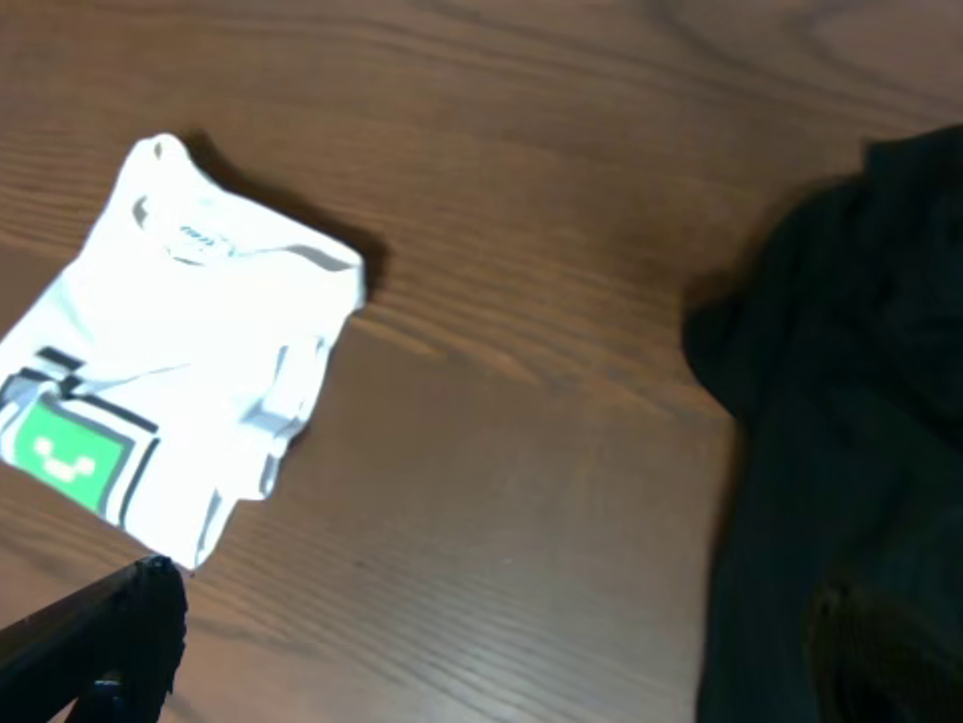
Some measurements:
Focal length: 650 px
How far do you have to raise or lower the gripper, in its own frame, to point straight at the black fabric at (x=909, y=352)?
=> It's 7.3cm down.
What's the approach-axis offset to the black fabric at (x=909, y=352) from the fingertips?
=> Looks like 23.7cm.
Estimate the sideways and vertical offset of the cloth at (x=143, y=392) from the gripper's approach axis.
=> Move the gripper 19.6cm left and 10.8cm down.
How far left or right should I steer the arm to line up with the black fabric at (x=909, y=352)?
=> Something like 22.3cm right.
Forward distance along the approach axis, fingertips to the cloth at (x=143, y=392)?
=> 25.6cm forward.
